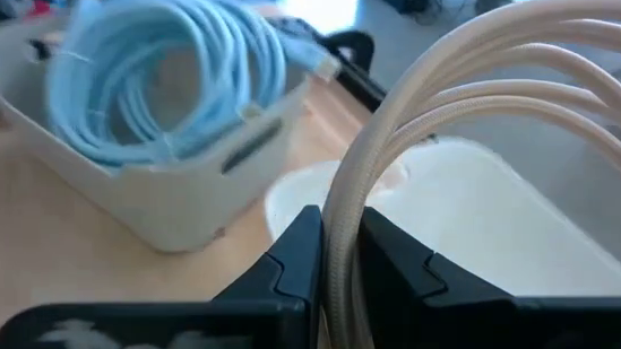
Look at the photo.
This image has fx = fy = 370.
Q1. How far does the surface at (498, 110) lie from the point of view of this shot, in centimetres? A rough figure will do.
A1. 12 cm

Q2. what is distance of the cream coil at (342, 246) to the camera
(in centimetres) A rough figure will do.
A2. 9 cm

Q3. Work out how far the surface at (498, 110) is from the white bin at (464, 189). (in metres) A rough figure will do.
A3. 0.11 m

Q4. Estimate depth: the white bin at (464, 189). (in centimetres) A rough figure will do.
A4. 22 cm

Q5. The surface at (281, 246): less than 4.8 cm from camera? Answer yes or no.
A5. no

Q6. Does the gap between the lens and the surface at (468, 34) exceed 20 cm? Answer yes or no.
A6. no

